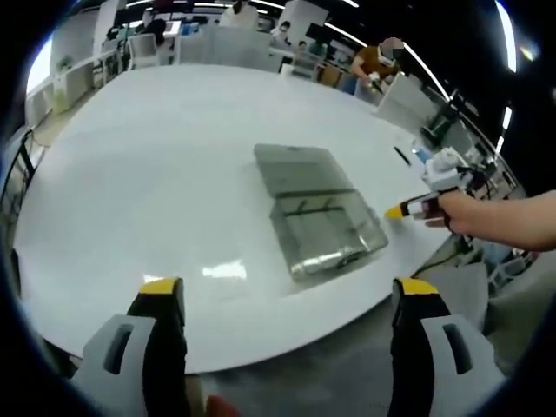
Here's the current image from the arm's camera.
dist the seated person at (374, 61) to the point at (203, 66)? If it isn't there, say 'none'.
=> around 1.344 meters
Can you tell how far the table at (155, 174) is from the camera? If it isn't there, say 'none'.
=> around 0.255 meters
